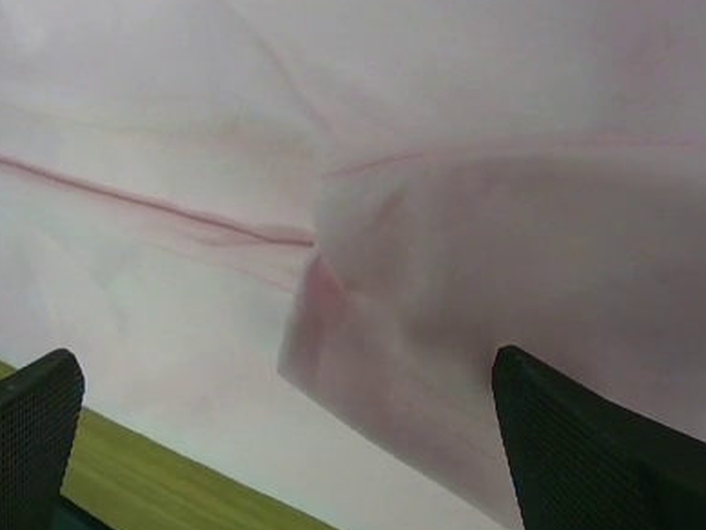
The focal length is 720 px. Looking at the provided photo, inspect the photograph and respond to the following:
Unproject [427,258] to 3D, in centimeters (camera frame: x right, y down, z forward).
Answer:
(1.8, -0.2, 17.8)

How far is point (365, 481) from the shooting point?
0.750 ft

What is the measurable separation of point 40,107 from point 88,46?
0.040 m

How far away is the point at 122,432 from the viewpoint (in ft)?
0.999

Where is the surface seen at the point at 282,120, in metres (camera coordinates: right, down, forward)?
(-0.019, -0.039, 0.193)

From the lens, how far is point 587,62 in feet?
0.478

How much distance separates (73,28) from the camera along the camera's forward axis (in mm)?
225

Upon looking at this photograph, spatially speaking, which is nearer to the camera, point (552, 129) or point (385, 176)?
point (552, 129)

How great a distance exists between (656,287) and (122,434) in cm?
23.4

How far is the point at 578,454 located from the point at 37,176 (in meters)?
0.234

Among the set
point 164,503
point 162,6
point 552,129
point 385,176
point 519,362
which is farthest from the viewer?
point 164,503

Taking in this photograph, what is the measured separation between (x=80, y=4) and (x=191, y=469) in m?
0.178

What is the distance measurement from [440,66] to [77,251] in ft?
0.559

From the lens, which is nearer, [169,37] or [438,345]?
[438,345]

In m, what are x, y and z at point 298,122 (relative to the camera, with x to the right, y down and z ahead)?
(-0.015, -0.038, 0.190)

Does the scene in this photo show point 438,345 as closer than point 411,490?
Yes

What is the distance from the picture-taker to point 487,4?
152 millimetres

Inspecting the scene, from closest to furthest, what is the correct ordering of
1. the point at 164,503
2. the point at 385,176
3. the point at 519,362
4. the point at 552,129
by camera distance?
the point at 519,362, the point at 552,129, the point at 385,176, the point at 164,503

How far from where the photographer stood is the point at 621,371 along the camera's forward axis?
0.544ft

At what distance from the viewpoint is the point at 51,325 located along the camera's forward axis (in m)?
0.300

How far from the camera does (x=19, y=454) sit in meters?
0.113

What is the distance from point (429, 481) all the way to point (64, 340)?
17.2 centimetres

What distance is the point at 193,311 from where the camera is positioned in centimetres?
24.3
